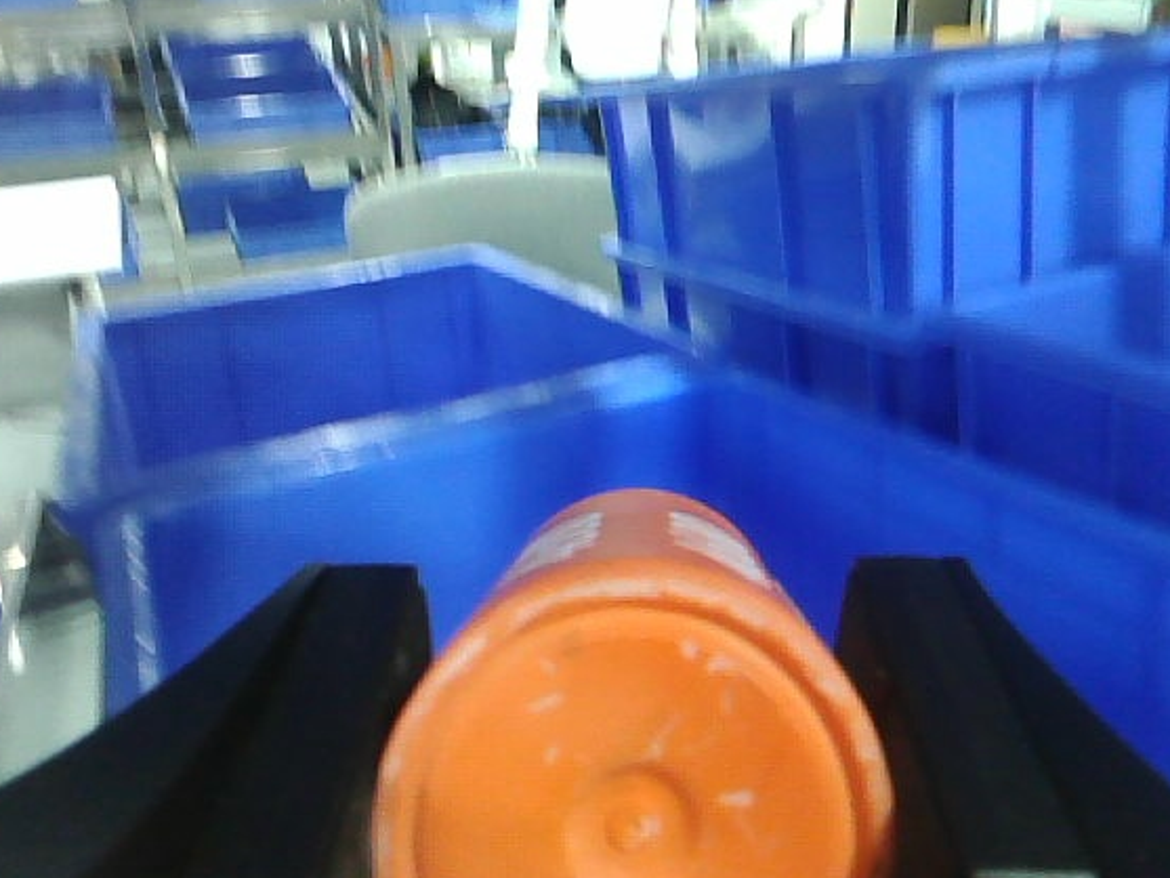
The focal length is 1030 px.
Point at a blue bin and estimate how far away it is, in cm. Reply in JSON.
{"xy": [255, 362], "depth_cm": 88.9}
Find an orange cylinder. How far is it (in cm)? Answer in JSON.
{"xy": [637, 719], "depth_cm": 9.1}
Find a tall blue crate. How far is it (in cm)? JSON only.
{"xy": [1147, 383], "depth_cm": 48.1}
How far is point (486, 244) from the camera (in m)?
1.408
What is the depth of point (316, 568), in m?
0.119
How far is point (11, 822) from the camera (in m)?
0.068
